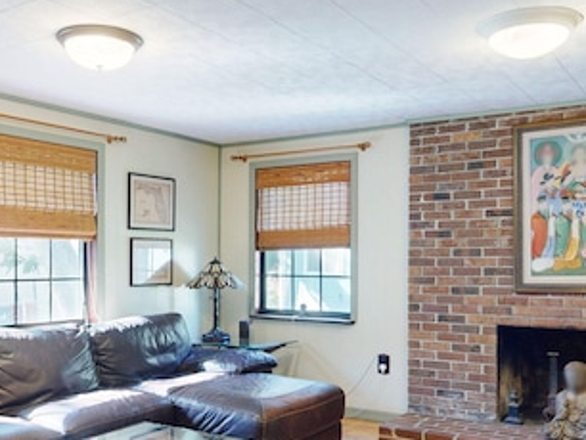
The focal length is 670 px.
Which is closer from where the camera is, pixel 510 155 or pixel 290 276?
pixel 510 155

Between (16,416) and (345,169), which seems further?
(345,169)

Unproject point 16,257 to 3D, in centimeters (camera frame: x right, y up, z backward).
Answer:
(-185, -25, -438)

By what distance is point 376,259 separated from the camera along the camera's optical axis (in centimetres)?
520

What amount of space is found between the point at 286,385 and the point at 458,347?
1363 millimetres

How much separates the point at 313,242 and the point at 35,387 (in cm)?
256

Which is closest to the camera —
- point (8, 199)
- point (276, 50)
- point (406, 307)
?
point (276, 50)

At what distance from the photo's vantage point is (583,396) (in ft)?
14.1

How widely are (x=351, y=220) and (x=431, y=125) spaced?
94cm

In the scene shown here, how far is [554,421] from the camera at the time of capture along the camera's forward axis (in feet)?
14.1

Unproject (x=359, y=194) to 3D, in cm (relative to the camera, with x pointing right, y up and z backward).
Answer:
(51, 19, -530)

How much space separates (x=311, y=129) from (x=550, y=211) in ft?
6.17

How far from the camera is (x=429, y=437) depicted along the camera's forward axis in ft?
14.1

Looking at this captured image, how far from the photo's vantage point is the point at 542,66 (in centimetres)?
371

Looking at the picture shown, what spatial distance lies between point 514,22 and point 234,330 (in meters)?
3.74

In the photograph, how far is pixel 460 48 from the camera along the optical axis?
339cm

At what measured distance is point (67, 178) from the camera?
462 cm

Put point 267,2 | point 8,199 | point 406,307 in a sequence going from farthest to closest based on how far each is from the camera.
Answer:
point 406,307 → point 8,199 → point 267,2

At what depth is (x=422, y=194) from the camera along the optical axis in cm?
497

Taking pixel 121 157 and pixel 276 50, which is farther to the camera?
pixel 121 157

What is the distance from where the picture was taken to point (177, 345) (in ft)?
15.7

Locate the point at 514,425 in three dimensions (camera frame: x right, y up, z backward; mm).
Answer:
(1501, -1407, -4498)

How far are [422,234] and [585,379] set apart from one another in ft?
4.80
